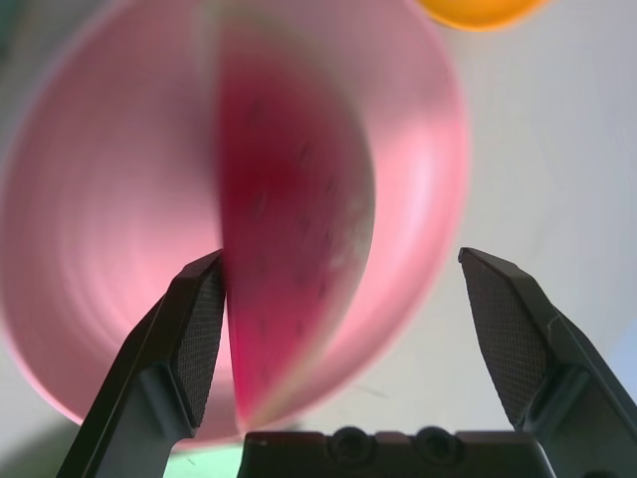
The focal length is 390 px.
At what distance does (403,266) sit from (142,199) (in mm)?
139

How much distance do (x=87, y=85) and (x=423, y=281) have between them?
18.5 cm

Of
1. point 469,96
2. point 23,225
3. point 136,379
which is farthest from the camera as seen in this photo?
point 469,96

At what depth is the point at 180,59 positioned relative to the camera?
0.123 metres

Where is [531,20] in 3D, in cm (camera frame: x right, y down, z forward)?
(11.3, -11.2, 19.9)

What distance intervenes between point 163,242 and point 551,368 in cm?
12.4

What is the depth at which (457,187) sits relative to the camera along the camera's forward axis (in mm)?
209

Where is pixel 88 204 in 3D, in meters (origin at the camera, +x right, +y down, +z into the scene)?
(-0.073, -0.011, 0.126)

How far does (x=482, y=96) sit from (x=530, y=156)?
0.076 meters

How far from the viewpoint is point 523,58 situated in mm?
208

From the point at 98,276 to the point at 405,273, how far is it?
0.496ft

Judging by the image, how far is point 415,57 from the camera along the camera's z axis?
158 millimetres

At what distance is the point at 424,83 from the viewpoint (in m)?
0.168

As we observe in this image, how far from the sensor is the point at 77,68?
0.111 metres

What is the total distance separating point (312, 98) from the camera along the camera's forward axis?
147 millimetres

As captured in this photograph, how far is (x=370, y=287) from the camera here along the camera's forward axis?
21.2 centimetres

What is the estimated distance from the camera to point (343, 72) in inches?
5.93

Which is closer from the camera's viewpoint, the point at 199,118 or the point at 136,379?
the point at 136,379

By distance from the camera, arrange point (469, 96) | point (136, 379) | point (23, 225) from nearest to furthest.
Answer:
point (136, 379)
point (23, 225)
point (469, 96)

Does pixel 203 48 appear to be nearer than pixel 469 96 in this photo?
Yes

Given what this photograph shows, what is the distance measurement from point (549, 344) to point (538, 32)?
0.645ft

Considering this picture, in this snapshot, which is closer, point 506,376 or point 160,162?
point 506,376

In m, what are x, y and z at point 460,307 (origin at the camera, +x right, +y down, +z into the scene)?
(0.106, 0.050, 0.281)
